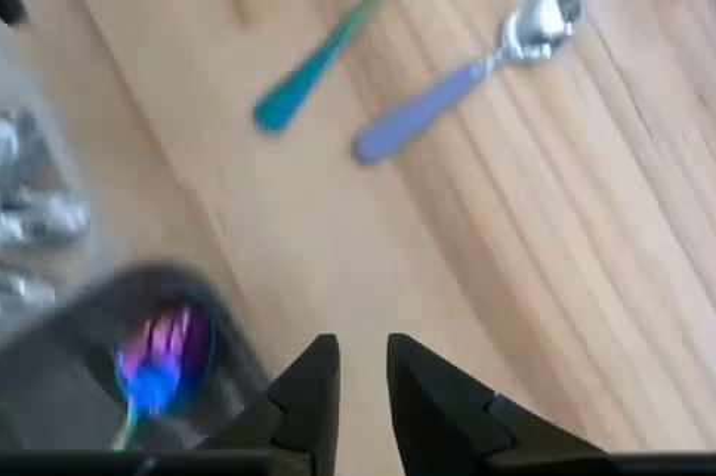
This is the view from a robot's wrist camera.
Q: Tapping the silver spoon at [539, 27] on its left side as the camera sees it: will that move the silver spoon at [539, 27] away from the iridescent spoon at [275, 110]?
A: yes
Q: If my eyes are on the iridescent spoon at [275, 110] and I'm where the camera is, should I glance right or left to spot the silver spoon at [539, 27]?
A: right
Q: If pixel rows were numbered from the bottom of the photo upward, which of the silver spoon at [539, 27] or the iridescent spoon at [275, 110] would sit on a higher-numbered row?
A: the silver spoon
